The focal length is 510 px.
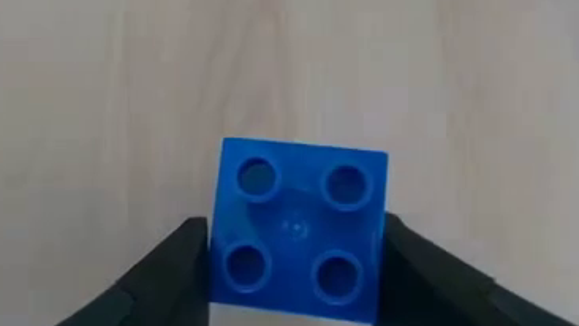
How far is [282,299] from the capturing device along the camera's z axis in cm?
9.0

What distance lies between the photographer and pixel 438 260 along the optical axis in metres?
0.09

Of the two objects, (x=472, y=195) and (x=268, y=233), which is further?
(x=472, y=195)

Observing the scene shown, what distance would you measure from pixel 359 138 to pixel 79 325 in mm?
98

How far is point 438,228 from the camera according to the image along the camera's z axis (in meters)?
0.15

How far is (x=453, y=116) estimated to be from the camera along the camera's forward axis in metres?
0.15

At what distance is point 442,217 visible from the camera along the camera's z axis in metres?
0.15

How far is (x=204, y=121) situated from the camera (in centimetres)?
13.3

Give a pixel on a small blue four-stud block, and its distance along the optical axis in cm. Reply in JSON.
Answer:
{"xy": [298, 228], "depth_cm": 9.2}

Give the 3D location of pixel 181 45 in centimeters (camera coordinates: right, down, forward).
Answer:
(-2.9, -3.1, 13.4)

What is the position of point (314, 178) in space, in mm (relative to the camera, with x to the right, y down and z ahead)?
(4, 3, 94)

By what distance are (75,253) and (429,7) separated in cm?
12.0

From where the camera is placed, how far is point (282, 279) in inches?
3.58

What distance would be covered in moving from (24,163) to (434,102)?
0.11 metres

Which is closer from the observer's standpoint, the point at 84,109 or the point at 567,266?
the point at 84,109

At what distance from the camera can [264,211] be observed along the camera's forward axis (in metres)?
0.09

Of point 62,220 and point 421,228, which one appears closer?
point 62,220

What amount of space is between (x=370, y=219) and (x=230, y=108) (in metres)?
0.06
